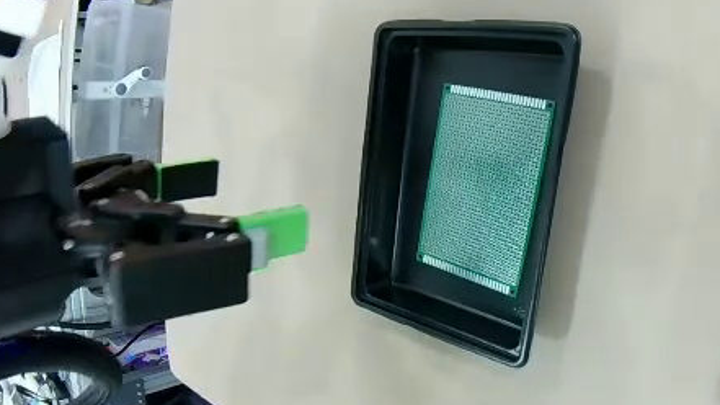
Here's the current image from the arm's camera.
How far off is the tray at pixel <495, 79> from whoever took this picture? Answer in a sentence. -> In camera coordinates, the tray at pixel <495, 79> has a depth of 0.338 metres.
